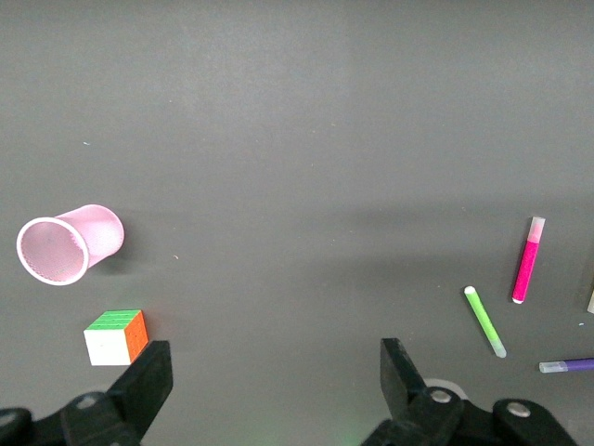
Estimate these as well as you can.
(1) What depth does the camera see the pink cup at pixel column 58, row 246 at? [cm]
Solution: 47.7
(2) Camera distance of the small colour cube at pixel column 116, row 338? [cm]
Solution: 51.6
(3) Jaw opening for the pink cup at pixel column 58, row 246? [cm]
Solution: 8.3
